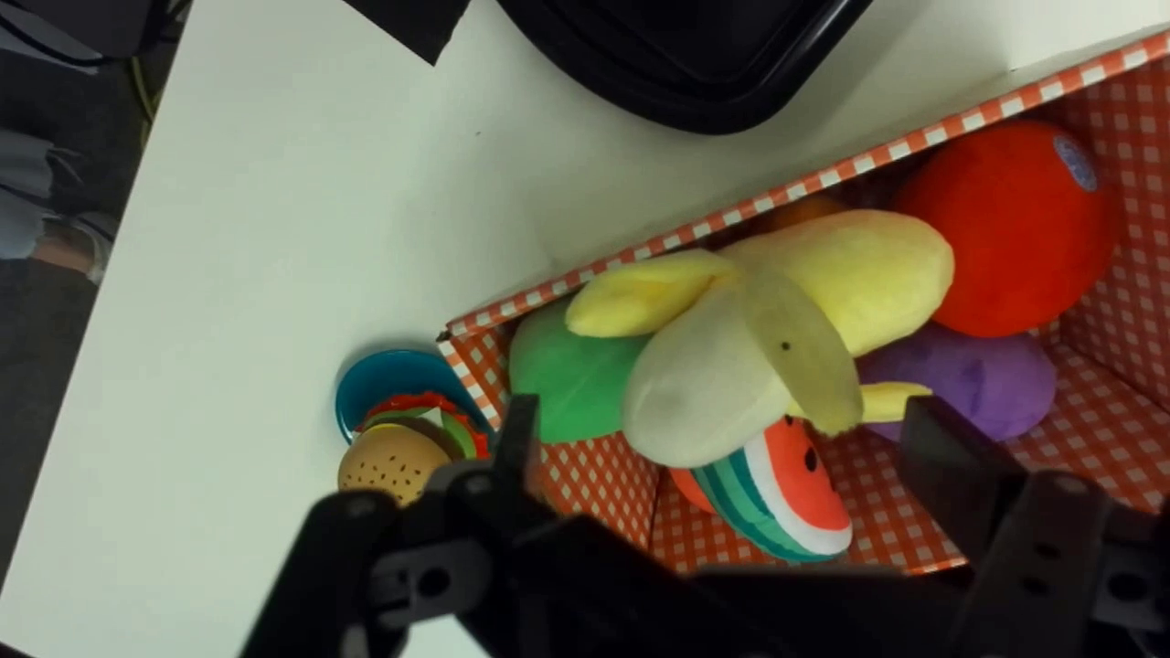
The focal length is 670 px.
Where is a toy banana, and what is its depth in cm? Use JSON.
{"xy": [778, 319], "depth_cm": 17.7}
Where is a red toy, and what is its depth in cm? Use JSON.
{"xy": [1015, 229], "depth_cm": 22.6}
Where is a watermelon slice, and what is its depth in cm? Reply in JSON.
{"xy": [799, 490], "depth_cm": 26.7}
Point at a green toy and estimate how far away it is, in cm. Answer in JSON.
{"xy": [575, 389], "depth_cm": 25.3}
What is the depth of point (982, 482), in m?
0.127
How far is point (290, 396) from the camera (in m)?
0.402
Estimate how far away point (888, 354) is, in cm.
28.1
